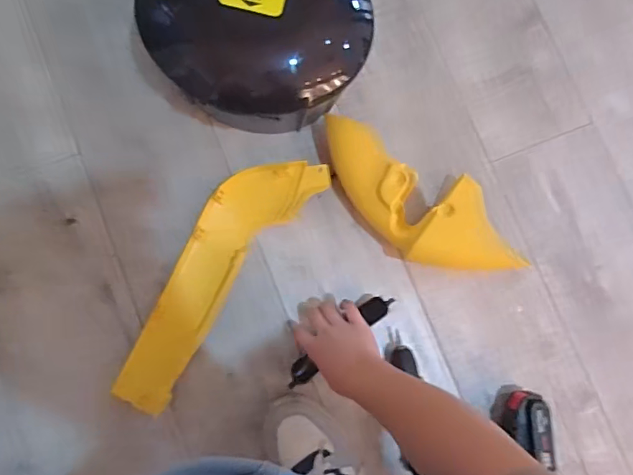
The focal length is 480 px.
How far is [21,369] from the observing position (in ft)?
2.142

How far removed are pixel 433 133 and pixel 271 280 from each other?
349 millimetres

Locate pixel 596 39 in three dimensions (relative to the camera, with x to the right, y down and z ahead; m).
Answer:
(0.484, -0.343, 0.831)

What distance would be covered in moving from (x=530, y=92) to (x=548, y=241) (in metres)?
0.252

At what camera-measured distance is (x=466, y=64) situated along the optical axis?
794mm

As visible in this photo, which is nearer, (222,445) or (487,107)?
(222,445)

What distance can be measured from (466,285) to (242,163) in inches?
15.45

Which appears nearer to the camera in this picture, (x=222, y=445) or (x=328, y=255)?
(x=222, y=445)

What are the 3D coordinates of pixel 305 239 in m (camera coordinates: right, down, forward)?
(-0.017, 0.003, 0.732)

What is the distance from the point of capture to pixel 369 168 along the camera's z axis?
2.176 feet

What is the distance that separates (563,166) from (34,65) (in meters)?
0.851

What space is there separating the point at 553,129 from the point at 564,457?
20.42 inches

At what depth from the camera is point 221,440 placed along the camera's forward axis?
2.180ft

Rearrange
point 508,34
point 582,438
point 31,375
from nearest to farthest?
point 31,375
point 582,438
point 508,34

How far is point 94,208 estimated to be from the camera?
2.339ft

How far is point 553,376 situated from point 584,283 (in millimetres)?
157

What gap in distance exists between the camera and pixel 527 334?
2.444ft

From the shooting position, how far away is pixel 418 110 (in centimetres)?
76.9

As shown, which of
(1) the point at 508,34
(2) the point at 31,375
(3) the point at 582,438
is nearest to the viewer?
(2) the point at 31,375

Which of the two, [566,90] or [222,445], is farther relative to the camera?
[566,90]

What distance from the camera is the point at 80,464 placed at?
0.655 meters

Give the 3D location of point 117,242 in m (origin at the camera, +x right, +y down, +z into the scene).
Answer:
(-0.293, 0.007, 0.708)

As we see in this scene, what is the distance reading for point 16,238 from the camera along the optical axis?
69.6 centimetres
